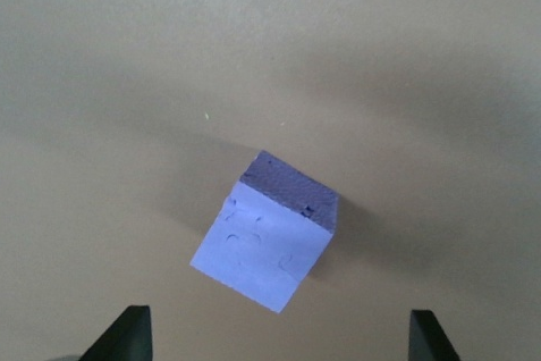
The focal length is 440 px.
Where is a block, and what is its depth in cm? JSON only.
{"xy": [273, 228], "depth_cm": 23.7}
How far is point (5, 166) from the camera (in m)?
0.31
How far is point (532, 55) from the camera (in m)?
0.26
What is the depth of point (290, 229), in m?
0.24
